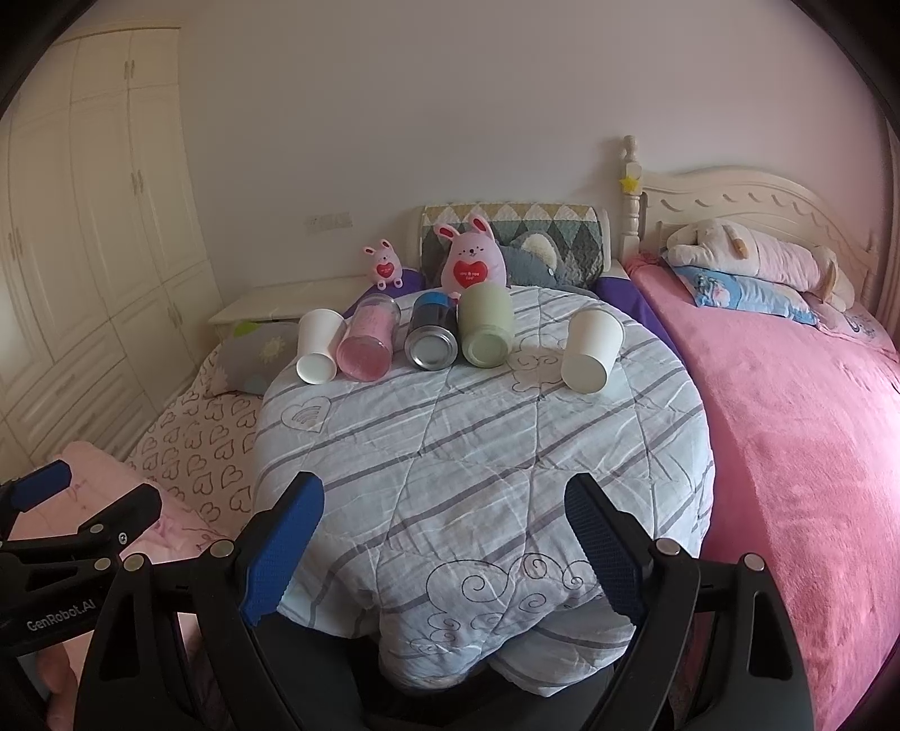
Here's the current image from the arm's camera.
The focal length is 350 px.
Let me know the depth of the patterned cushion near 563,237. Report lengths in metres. About 1.061 m.
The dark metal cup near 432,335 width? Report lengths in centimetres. 5.5 cm, roughly.
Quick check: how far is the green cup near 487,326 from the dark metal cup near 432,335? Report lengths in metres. 0.063 m
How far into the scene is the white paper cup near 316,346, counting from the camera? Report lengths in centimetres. I'd estimate 39.7 cm.
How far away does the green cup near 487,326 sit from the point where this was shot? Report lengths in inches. It's about 15.1 in away.
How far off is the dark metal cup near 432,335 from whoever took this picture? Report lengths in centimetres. It's roughly 39.4 cm from the lens.
